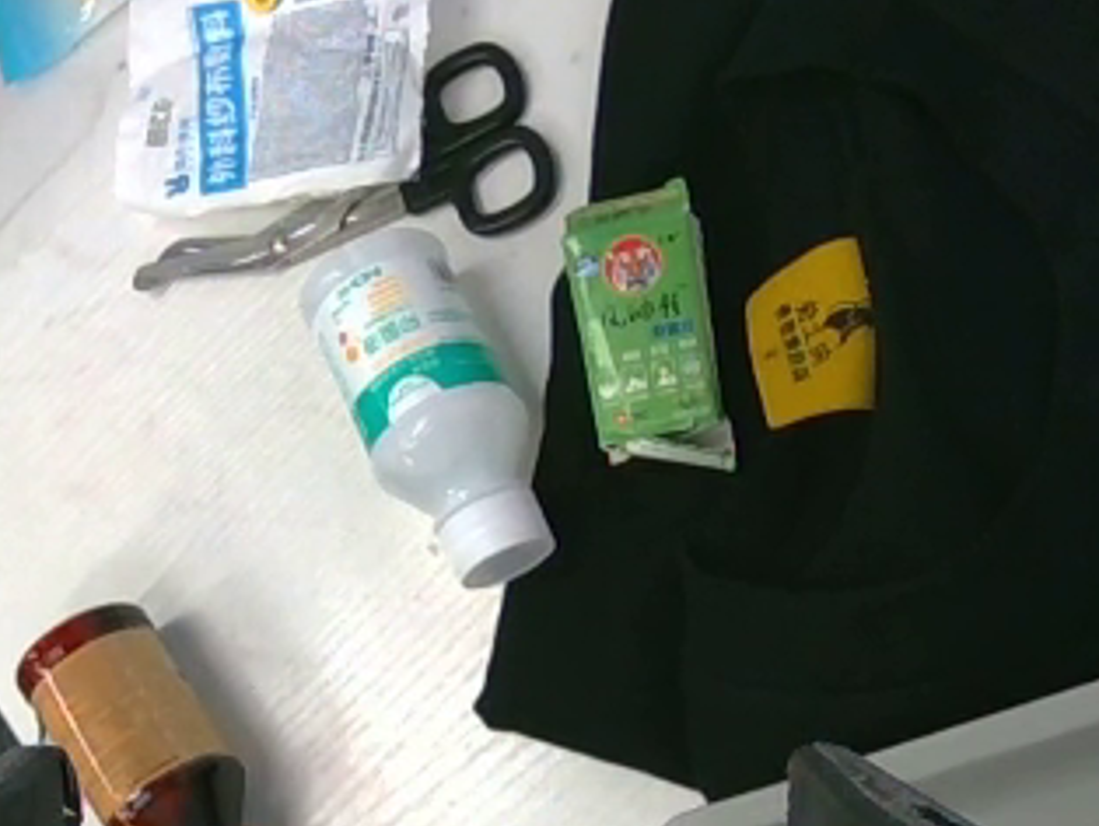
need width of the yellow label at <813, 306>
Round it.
Approximately 3 centimetres.
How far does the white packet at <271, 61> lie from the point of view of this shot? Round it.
43 centimetres or so.
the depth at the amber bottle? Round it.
Roughly 39 centimetres.
